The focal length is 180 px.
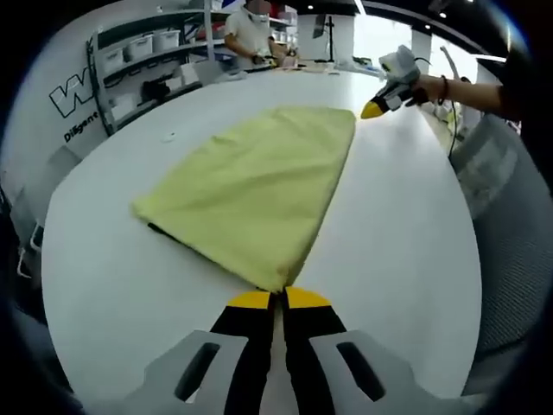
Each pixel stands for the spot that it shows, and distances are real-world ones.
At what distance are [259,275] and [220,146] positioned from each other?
215 millimetres

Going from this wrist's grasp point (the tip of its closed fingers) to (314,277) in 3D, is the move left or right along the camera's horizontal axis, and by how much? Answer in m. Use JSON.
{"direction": "right", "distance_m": 0.029}

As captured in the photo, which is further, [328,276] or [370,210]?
[370,210]

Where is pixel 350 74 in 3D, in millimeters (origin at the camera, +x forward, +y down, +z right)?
(1152, -1101, 581)

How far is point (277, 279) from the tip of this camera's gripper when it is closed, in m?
0.002

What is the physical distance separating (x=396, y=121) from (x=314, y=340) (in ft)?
1.635

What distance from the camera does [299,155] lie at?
242 millimetres

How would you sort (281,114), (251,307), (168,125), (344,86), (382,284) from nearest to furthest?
(251,307), (382,284), (281,114), (168,125), (344,86)

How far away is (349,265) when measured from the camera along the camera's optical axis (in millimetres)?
135

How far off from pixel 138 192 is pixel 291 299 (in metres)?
0.260

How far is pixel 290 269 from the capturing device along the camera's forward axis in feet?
0.439

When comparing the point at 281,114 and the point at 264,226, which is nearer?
the point at 264,226

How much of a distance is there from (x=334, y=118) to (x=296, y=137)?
0.112m

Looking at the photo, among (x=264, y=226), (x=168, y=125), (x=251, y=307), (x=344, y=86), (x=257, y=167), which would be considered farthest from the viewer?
(x=344, y=86)

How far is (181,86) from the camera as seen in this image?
1.673 meters

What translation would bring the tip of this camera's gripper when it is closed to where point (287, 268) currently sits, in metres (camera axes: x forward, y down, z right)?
(0.008, -0.005, 0.008)

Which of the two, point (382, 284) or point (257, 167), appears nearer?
point (382, 284)

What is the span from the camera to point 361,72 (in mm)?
2400

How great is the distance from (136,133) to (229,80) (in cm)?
74.6

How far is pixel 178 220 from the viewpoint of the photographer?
0.547 feet

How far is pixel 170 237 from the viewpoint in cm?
16.0

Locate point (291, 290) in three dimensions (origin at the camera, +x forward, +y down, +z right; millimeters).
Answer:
(104, 50, 7)

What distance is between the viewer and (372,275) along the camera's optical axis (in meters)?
0.127

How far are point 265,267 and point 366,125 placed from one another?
347mm

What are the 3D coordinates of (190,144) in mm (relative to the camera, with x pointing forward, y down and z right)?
(296, -115, -166)

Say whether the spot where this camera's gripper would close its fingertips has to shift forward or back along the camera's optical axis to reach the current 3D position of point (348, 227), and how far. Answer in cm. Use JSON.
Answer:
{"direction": "forward", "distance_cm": 3.6}

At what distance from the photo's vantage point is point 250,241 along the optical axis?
0.149m
